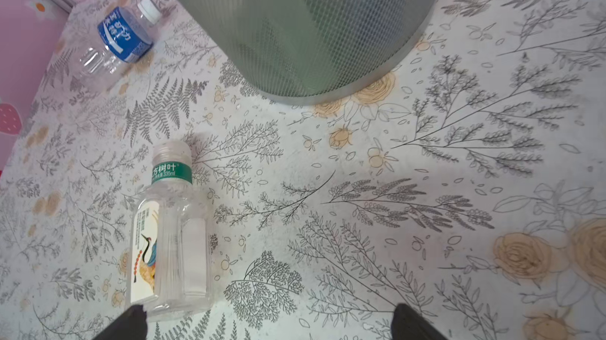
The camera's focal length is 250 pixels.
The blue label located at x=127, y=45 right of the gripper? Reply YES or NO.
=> NO
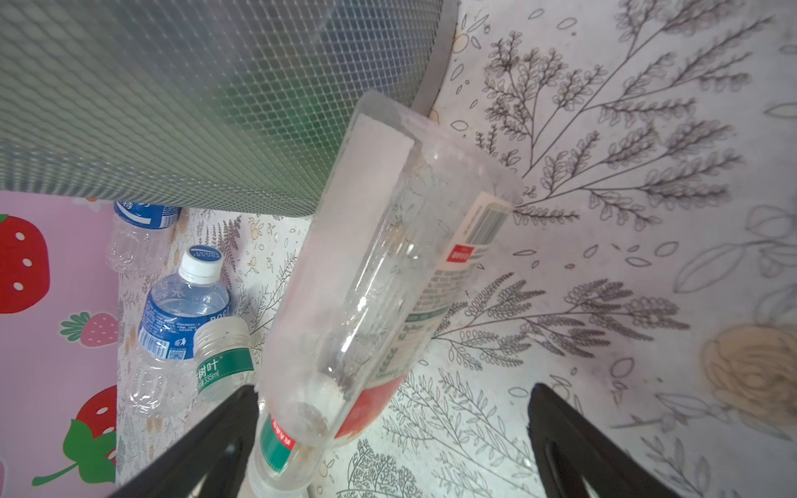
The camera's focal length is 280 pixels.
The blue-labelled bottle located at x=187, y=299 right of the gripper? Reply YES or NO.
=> NO
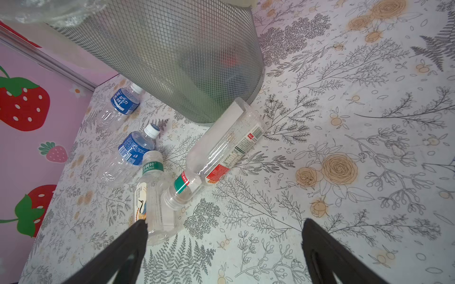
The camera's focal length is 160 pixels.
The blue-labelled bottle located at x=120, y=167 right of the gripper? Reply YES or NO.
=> NO
